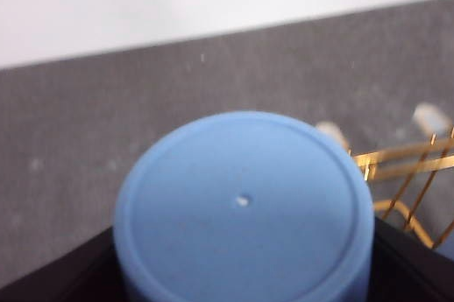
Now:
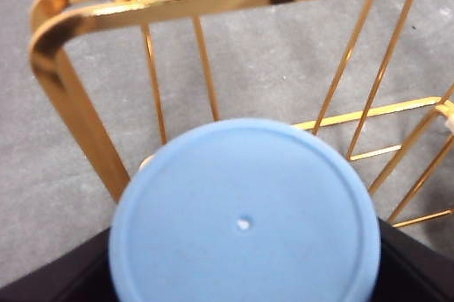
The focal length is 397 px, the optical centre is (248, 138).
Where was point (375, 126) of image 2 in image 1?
hidden
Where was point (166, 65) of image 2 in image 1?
hidden
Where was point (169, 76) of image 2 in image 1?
hidden
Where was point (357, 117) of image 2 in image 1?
hidden
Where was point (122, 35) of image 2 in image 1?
hidden
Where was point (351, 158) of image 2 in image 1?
hidden
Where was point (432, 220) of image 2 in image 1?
hidden
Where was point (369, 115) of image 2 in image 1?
hidden
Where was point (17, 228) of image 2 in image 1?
out of view
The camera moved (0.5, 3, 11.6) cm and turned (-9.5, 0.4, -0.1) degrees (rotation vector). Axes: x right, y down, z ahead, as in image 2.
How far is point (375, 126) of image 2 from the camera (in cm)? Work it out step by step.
In image 1: hidden, so can't triangulate
Depth by eye ~ 29.6 cm
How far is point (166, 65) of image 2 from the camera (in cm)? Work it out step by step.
In image 1: hidden, so can't triangulate
Depth by eye ~ 32.7 cm
